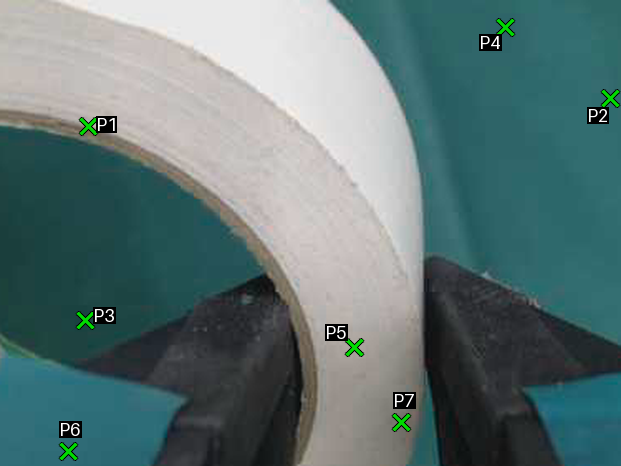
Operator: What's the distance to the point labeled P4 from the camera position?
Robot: 38.4 centimeters
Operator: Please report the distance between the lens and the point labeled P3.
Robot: 40.8 centimeters
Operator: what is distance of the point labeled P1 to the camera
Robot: 12.1 centimeters
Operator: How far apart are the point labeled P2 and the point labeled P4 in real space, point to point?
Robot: 4.6 centimeters
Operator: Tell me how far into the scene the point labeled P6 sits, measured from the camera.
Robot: 8.3 centimeters
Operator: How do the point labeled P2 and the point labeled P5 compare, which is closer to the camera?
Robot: the point labeled P5
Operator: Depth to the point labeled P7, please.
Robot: 14.3 centimeters
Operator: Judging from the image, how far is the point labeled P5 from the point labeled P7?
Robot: 1.5 centimeters
